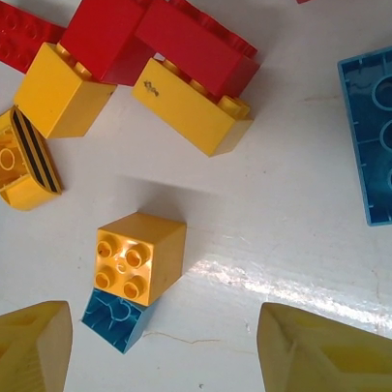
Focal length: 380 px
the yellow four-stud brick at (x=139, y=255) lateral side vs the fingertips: Left
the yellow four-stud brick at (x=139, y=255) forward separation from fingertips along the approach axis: 70mm
